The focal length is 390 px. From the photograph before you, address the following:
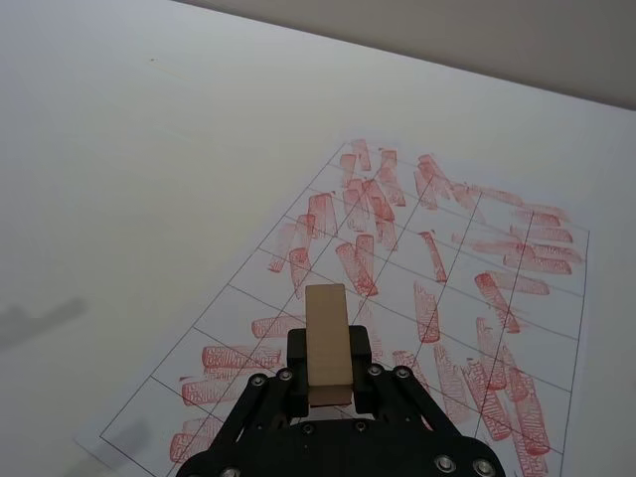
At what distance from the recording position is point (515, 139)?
33.6 cm

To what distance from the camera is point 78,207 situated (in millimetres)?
270

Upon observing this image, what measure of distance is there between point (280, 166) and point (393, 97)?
0.143m

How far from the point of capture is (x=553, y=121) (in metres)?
0.355

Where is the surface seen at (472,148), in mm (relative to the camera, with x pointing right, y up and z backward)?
(132, 76, -325)

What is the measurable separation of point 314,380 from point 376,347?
7.0 cm

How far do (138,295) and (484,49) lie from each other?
0.394 meters

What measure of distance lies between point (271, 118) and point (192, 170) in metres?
0.088

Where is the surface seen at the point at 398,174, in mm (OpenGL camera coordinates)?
(65, 50, -302)

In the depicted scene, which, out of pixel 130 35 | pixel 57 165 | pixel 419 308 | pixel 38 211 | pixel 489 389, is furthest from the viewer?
pixel 130 35

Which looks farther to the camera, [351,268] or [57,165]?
[57,165]

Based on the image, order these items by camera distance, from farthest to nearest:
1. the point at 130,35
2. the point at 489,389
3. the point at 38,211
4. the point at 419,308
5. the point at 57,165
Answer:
the point at 130,35
the point at 57,165
the point at 38,211
the point at 419,308
the point at 489,389

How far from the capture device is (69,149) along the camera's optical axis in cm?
30.7

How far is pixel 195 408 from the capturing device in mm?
193

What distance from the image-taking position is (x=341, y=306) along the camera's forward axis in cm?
16.9

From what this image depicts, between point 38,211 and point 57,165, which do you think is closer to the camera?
point 38,211

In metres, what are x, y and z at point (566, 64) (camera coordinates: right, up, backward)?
(0.244, 0.169, -0.375)

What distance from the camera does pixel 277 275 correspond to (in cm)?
24.2

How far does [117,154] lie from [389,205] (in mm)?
213

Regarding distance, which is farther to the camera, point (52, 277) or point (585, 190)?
point (585, 190)

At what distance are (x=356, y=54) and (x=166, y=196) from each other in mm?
267

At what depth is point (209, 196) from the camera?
281 mm

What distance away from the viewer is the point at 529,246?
0.264 meters
